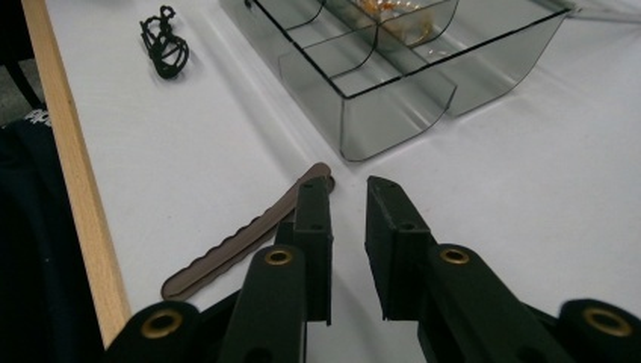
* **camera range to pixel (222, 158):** 15.9 cm
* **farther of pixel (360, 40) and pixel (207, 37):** pixel (207, 37)
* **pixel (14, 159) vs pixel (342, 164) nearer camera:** pixel (342, 164)
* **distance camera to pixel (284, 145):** 16.3 cm
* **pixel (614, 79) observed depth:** 19.0 cm
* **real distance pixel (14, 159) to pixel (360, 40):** 26.1 cm
